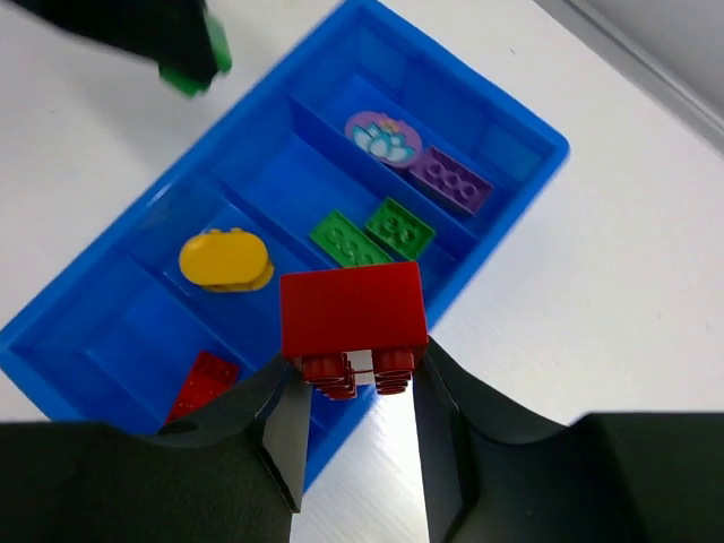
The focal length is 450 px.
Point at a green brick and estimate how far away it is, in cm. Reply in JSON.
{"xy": [335, 234], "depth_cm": 35.7}
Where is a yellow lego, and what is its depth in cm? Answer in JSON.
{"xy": [220, 260], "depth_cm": 32.4}
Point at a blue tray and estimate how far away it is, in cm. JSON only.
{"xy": [104, 347], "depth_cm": 33.7}
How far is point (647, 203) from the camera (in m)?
0.394
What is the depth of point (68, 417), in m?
0.254
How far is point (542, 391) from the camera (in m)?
0.352
